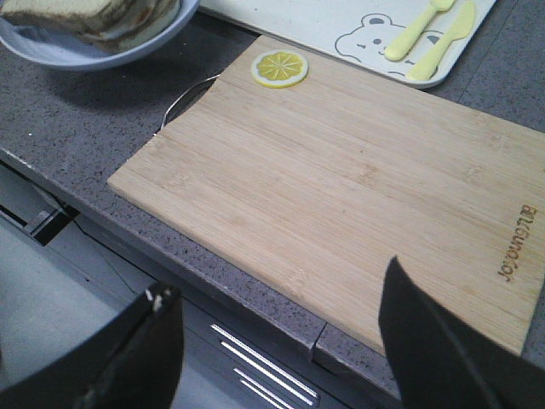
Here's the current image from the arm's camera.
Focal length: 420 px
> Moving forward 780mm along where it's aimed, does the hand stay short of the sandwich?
No
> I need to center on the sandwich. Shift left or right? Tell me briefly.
Left.
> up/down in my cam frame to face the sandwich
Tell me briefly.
Up.
